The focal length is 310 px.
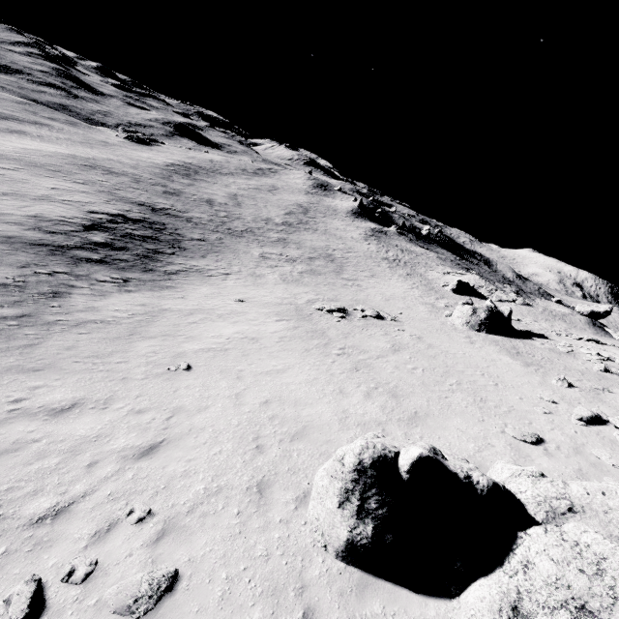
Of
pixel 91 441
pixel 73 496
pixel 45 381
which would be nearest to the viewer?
pixel 73 496

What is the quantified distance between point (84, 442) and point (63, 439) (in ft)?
1.76

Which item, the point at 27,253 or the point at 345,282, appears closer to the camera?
the point at 27,253

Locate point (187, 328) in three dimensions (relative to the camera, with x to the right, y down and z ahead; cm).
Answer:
(-675, 104, 1706)

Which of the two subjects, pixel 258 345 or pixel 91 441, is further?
pixel 258 345

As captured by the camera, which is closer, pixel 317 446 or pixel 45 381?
pixel 317 446

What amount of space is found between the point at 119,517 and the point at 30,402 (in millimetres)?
5357

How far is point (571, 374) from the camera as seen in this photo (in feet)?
58.6

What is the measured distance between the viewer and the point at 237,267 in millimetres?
34188

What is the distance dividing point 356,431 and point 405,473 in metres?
4.44

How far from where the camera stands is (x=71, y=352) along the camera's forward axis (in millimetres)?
12234

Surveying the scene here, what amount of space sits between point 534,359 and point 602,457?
1131 cm

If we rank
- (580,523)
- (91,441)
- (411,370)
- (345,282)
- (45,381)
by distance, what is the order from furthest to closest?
(345,282) > (411,370) > (45,381) > (91,441) > (580,523)

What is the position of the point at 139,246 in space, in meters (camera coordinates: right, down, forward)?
(-15.60, -5.82, 28.45)

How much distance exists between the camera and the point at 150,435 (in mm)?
8984

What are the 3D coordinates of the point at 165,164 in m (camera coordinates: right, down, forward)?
(-36.69, -36.94, 79.06)

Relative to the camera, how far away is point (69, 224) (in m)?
25.6

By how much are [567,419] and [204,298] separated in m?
21.6

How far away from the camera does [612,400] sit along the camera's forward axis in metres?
14.8

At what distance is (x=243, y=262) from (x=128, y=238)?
1197 cm

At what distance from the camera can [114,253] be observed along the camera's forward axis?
24.6 m

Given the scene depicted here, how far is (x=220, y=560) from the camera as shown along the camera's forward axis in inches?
237

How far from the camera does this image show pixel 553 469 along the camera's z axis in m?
9.46
